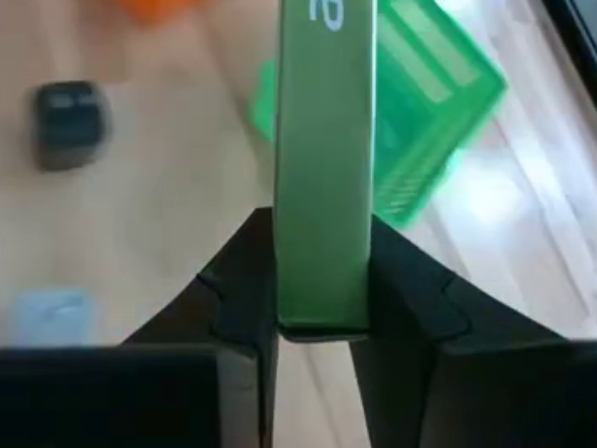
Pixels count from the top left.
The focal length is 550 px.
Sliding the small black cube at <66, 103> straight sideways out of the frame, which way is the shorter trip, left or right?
left
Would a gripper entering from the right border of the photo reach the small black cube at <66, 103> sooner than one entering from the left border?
no
